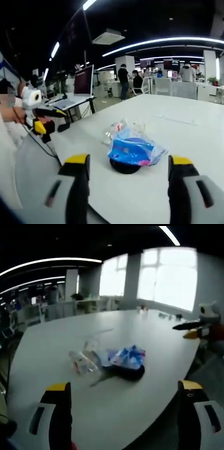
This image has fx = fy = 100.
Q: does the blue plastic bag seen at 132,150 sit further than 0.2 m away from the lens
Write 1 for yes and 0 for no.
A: 1
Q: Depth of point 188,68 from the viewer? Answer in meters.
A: ~1.75 m
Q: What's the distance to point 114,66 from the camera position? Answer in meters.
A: ~5.98 m
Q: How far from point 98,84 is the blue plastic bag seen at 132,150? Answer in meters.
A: ~5.84 m
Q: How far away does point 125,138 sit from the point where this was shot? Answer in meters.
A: ~0.38 m
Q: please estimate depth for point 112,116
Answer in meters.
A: ~0.71 m
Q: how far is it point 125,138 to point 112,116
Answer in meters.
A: ~0.34 m
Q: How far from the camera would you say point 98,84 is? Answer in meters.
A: ~5.79 m
